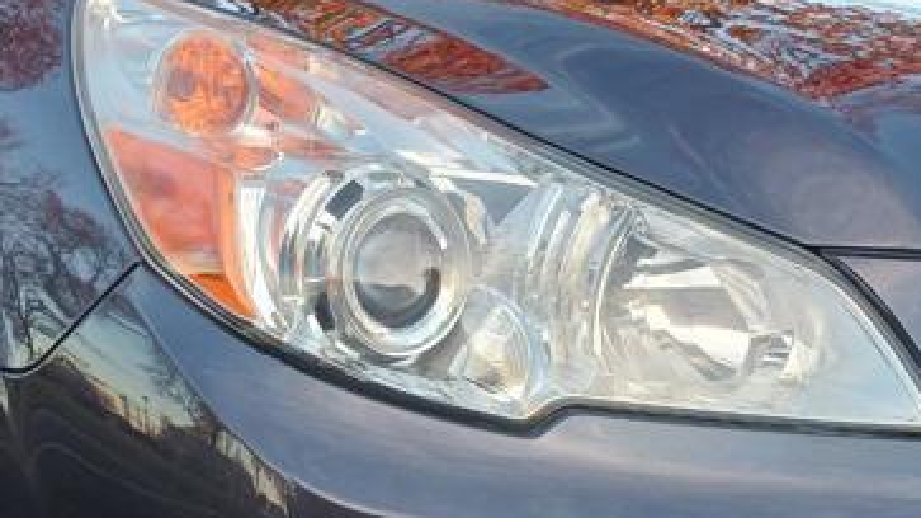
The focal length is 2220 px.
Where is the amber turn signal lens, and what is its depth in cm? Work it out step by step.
Position in the image: (183, 212)
Edge pixels: (120, 128), (249, 313)
Size in pixels = √((249 - 120)² + (313 - 128)²) = 226 px
Physical size ≈ 16.0 cm
Distance = focal length × physical size / size in pixels = 2220 × 16.0 / 226 = 157.2 cm
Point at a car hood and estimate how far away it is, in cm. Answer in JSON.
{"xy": [681, 54], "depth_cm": 173.6}
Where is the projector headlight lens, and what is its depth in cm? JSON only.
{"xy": [452, 237], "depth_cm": 157.3}
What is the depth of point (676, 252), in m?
1.603
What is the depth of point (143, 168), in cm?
158.8
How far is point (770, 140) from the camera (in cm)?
165.0
